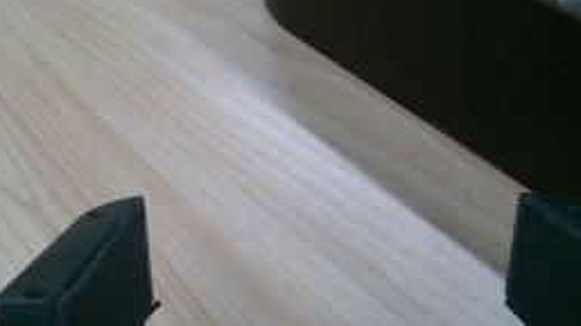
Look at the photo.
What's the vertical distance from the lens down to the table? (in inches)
5.6in
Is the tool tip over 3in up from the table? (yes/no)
no
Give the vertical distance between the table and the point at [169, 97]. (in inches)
0.0in
